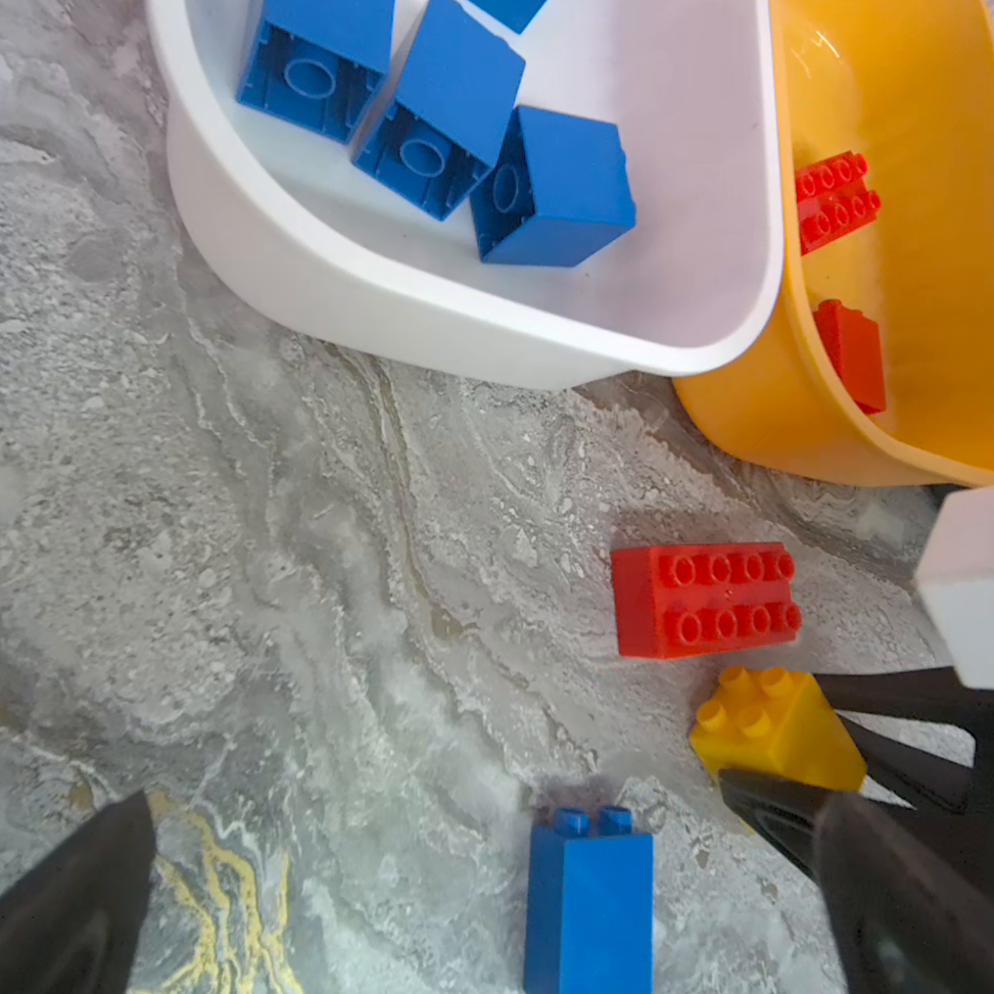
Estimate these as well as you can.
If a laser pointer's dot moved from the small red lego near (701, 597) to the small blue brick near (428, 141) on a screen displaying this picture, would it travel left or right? Left
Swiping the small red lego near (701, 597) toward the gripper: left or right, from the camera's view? Left
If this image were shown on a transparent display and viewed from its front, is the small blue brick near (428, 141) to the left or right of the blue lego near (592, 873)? Left
